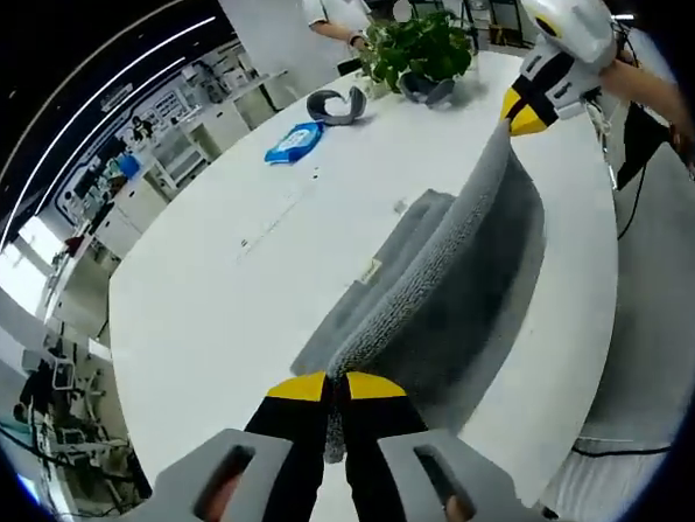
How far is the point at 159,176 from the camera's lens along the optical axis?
6.119 feet

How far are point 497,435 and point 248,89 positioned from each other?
3153 millimetres

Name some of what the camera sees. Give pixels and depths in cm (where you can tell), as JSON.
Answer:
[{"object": "gray towel", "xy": [447, 268]}, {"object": "white table", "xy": [215, 303], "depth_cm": 37.8}]

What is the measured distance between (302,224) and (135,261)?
2.172 ft

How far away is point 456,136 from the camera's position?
0.46m

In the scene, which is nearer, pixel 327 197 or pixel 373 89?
pixel 327 197

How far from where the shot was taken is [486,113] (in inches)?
19.24

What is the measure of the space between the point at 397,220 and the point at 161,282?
1.798 ft

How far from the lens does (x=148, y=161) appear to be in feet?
6.10

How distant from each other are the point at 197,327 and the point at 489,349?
1.420ft

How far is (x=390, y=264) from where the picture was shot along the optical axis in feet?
1.05

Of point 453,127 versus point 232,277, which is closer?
point 232,277

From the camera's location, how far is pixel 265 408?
0.07 metres

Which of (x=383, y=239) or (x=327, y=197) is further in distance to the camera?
(x=327, y=197)

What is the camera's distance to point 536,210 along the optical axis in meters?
0.26

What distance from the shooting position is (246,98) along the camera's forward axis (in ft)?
9.47

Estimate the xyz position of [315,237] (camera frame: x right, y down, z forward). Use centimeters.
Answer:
(-5.1, -3.7, 39.3)

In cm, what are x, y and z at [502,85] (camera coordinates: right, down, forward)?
(56.8, -63.7, 59.5)
